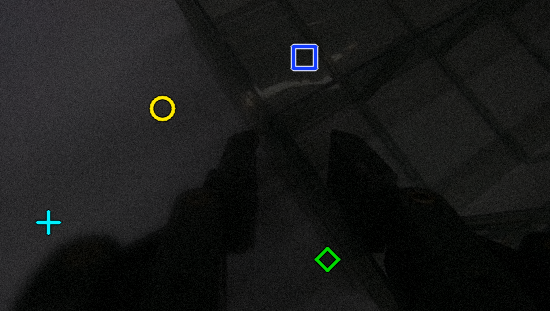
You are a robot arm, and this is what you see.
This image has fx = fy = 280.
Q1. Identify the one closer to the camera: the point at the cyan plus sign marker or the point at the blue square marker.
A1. point at the cyan plus sign marker

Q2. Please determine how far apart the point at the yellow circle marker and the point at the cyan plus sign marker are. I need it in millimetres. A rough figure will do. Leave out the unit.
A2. 58

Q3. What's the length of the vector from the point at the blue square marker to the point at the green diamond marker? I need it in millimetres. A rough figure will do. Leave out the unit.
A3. 87

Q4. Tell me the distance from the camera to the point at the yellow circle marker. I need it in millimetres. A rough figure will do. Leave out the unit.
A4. 116

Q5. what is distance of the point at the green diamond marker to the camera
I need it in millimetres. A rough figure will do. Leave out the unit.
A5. 105

